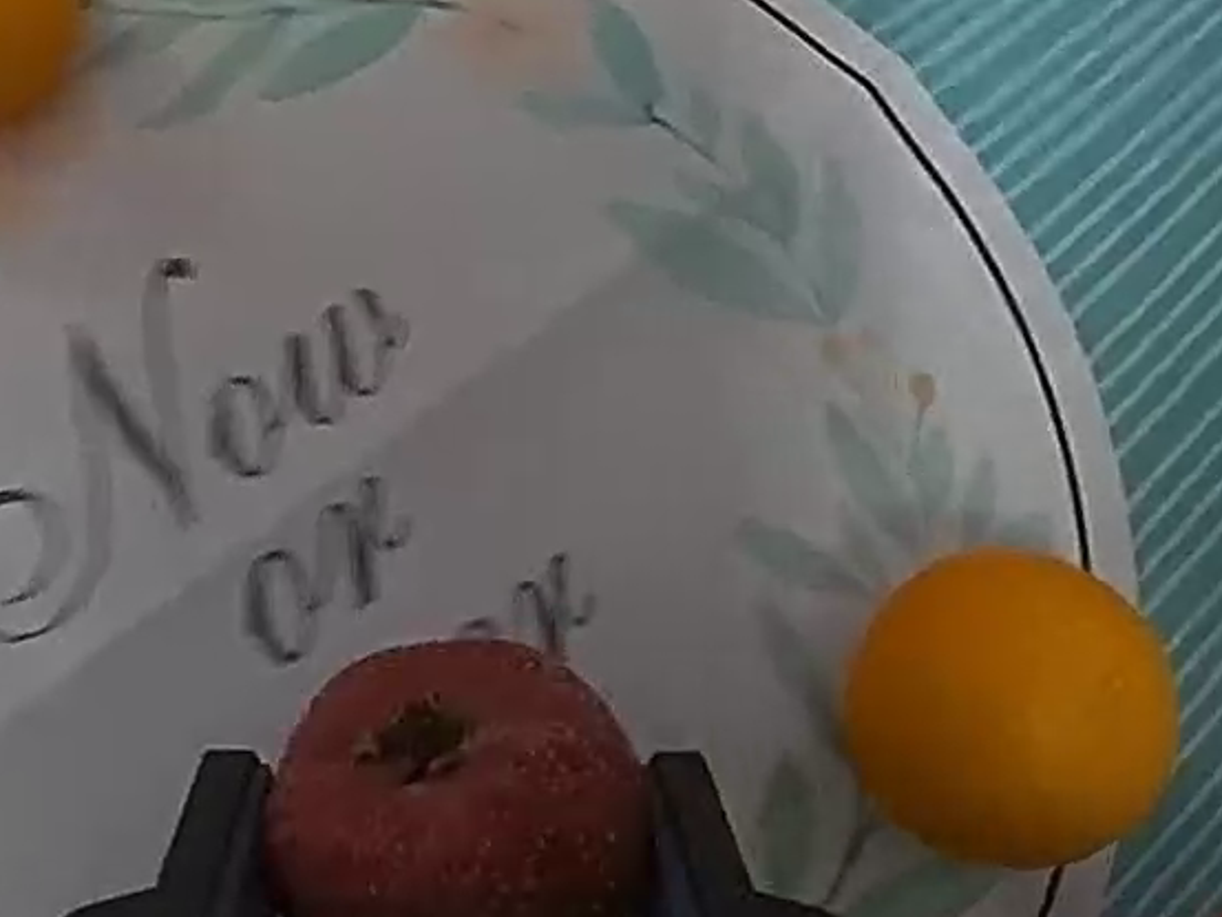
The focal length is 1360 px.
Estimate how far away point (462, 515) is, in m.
0.147
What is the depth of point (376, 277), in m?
0.154
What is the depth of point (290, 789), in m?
0.110
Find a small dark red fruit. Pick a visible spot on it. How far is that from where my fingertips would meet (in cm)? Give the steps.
Where the fingertips would meet: at (425, 809), depth ≈ 13.1 cm
Small dark red fruit: at (456, 849), depth ≈ 10.1 cm
Forward = object depth - fingertip depth = 10.1 - 13.1 = -3.0 cm
Right of the fingertips ≈ 0.2 cm
Down from the fingertips ≈ -0.5 cm
Distance = √(forward² + right² + down²) = √((-3.0)² + 0.2² + (-0.5)²) = 3.0 cm
